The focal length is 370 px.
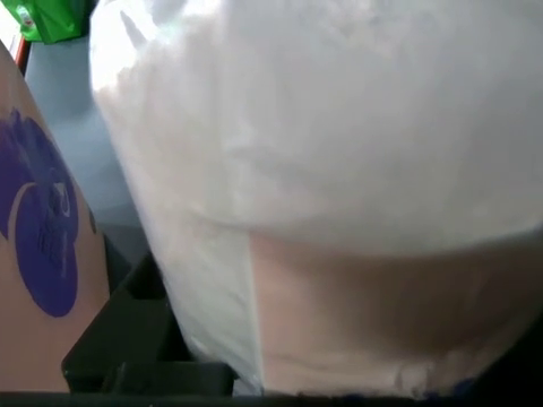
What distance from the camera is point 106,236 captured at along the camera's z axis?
10.12 inches

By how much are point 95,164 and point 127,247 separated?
8.9 centimetres

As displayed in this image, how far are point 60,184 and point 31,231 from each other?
0.05 m

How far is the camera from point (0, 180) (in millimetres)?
129

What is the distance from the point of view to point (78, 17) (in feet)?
1.44

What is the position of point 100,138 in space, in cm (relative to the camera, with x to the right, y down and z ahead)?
(-14.5, -5.5, 32.2)

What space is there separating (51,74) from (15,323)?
1.097 feet

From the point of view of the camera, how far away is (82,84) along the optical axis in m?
0.37

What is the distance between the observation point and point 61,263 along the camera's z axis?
0.16 meters

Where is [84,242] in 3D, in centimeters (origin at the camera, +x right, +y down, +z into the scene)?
(-9.8, 2.1, 20.0)

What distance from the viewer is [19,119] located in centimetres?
15.3

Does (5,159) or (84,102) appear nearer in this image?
(5,159)

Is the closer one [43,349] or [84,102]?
[43,349]

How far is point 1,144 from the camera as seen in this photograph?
135 mm

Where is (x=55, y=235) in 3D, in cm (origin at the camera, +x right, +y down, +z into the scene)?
(-9.2, 1.4, 16.3)

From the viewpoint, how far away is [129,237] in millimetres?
256

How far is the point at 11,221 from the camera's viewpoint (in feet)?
0.43

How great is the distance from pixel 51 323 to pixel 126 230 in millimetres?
123

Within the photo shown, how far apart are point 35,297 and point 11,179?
43mm

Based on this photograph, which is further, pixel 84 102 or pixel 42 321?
pixel 84 102

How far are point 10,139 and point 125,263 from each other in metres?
0.12
